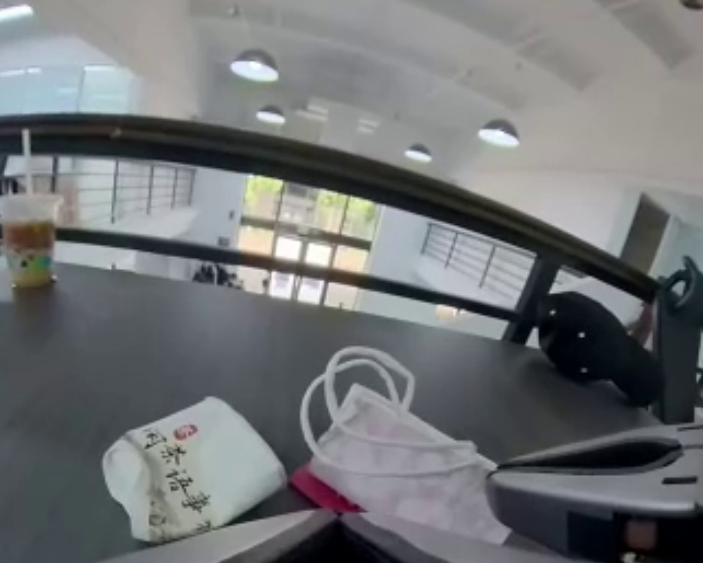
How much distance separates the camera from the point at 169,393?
24.2cm

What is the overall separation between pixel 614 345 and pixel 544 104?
6.24 meters

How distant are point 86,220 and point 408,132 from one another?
6.09 m

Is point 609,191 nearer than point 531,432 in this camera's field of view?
No

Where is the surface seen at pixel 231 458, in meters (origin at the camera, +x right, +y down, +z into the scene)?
(-0.065, 0.093, 0.153)

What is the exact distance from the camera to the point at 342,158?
0.63m

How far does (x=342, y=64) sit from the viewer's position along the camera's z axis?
18.905 ft

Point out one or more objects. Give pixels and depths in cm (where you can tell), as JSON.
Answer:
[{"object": "plastic drink cup", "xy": [25, 242]}, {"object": "dark railing", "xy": [285, 147], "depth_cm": 60.5}, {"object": "wrapper", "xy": [193, 467], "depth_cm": 14.3}]

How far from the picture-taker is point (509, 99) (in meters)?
5.41

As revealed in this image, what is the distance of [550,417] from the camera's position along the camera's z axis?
376mm

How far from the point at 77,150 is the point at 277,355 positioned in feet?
1.93

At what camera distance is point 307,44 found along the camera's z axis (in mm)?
5395

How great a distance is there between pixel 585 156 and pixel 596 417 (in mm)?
5417

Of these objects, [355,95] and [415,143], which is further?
[415,143]

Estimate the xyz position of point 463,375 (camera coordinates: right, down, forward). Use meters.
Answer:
(0.157, 0.127, 0.438)

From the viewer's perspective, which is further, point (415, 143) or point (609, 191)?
point (415, 143)

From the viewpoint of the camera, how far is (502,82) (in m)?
5.01

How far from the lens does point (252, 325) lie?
1.380 ft
